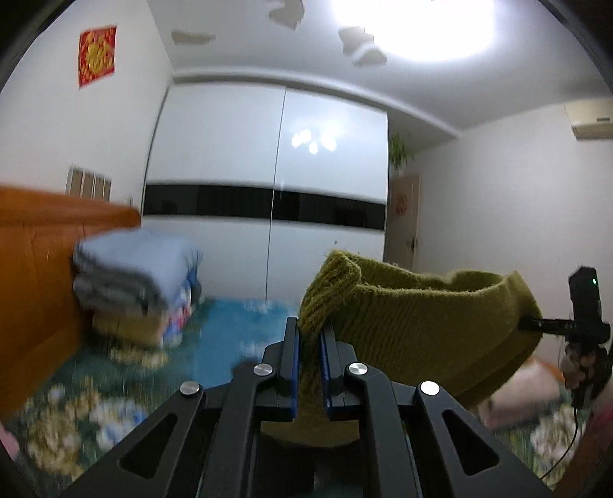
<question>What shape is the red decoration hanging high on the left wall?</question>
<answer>Rectangular</answer>
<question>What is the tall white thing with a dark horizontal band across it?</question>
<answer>A wardrobe</answer>
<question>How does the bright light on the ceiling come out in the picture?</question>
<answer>It is overexposed, showing up as a glaring white patch.</answer>
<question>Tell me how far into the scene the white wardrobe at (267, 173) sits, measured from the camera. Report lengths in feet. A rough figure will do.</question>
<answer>~6 ft.</answer>
